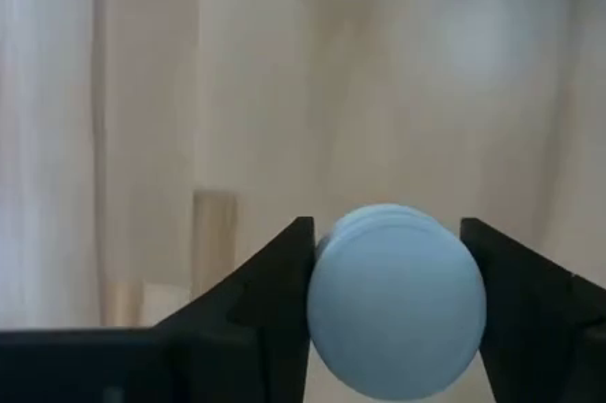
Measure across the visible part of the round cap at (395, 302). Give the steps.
Physical size ≈ 3.4 cm
Edges: (307, 302), (486, 302)
Apparent size = 486 − 307 = 179 px
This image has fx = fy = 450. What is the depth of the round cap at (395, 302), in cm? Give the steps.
Distance = focal length × physical size / apparent size = 450 × 3.4 / 179 = 8.5 cm
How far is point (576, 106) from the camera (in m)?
0.19
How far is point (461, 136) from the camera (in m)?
0.20
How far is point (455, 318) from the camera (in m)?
0.08
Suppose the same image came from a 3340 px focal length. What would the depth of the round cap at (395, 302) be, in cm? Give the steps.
Distance = focal length × physical size / apparent size = 3340 × 3.4 / 179 = 63.4 cm
